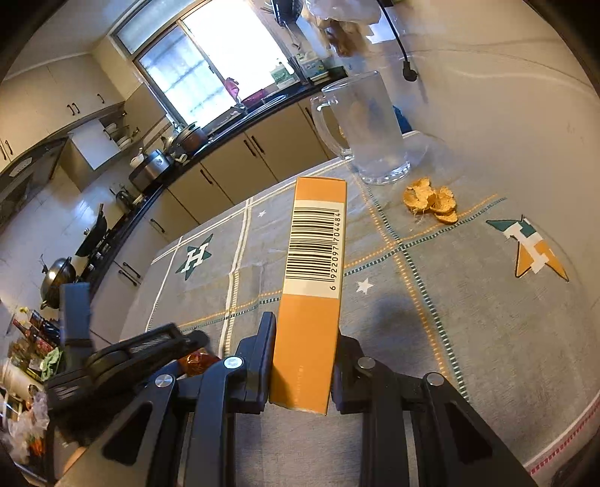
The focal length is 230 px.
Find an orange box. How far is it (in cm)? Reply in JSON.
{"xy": [309, 308], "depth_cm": 8.6}
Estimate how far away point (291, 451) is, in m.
0.132
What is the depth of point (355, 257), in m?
0.234
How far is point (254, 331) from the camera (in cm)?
23.3
